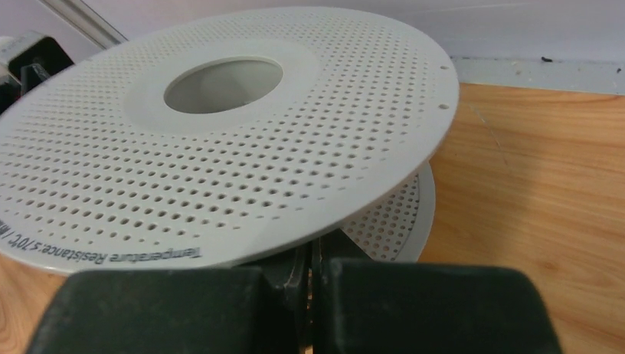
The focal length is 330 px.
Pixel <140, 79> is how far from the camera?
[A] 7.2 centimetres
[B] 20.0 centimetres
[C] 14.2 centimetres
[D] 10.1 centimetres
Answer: C
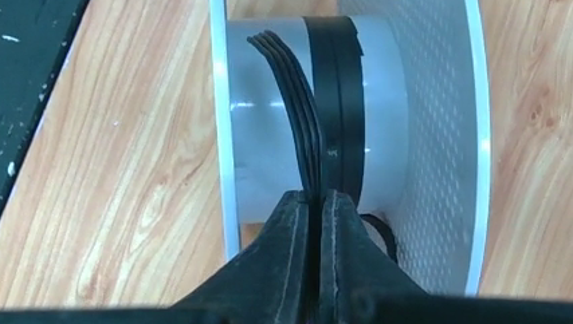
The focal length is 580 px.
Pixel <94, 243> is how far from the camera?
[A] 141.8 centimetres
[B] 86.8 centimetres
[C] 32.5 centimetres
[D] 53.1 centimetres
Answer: C
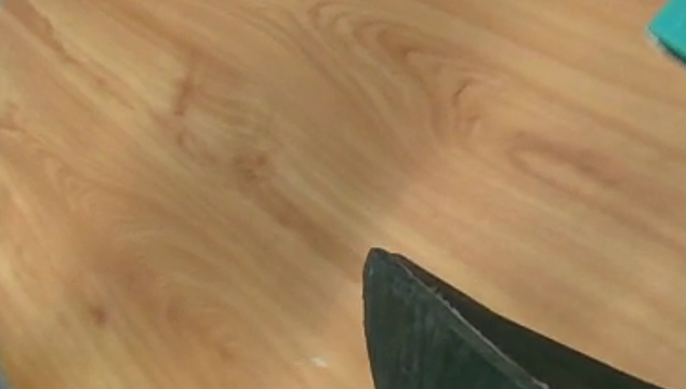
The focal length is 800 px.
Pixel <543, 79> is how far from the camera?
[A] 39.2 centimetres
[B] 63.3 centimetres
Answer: A
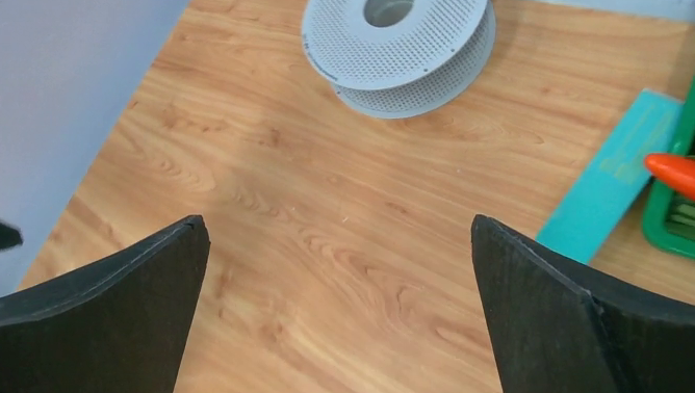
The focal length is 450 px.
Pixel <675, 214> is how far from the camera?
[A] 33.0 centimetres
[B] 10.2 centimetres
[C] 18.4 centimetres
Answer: A
